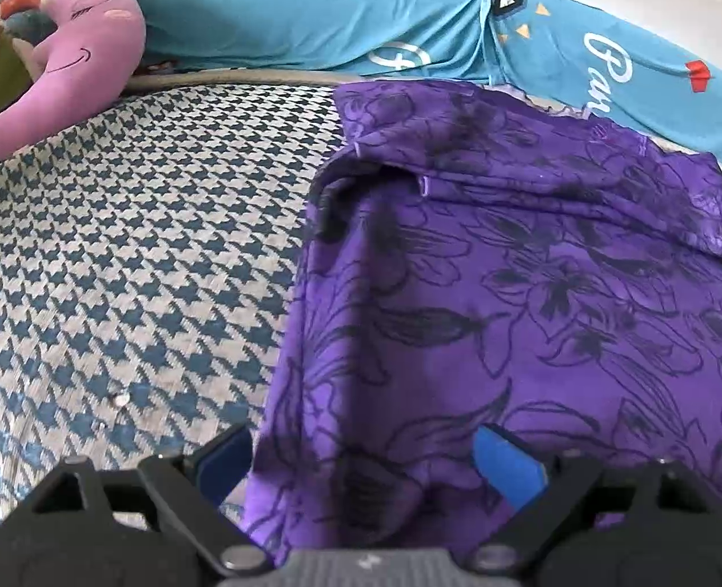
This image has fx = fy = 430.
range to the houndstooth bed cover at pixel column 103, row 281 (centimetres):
22.4
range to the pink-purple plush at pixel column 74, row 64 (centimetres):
32.9
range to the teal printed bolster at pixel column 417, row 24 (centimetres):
46.1
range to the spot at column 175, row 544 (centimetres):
5.8
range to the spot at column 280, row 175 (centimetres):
32.1
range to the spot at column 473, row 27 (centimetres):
45.9
